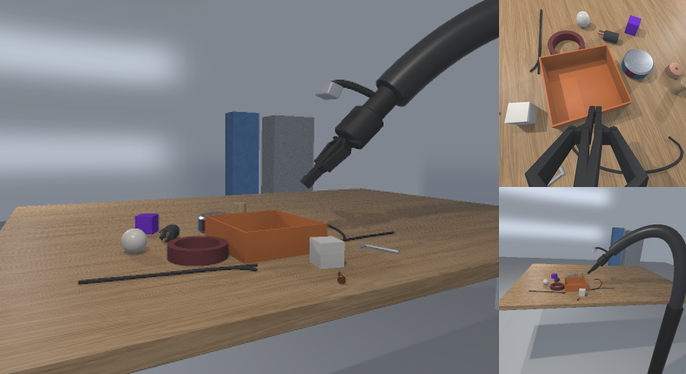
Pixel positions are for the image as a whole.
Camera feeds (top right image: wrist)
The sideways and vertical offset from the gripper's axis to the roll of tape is 11.0 centimeters to the left and 12.2 centimeters up.
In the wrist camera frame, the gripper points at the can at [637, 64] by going up.
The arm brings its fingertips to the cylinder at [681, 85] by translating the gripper 20.7 centimeters to the right, 0.2 centimeters up and 13.1 centimeters forward.
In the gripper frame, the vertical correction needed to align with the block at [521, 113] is 3.2 centimeters down.
